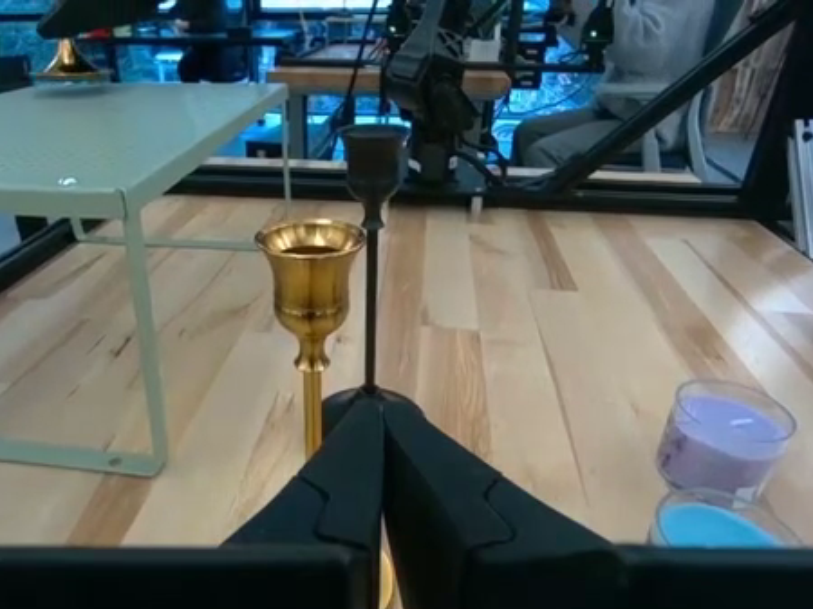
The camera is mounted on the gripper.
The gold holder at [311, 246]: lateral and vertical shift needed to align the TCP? 0.6 inches left / 0.7 inches up.
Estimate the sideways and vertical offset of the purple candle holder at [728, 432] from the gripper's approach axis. 7.4 inches right / 3.6 inches down.
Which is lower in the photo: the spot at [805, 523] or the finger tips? The spot at [805, 523].
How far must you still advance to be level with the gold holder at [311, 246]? 3.4 inches.
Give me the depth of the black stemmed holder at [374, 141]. 10.3 inches.
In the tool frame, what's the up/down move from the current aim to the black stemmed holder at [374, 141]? 1.8 inches up.
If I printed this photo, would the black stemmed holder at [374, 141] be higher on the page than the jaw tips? Yes.
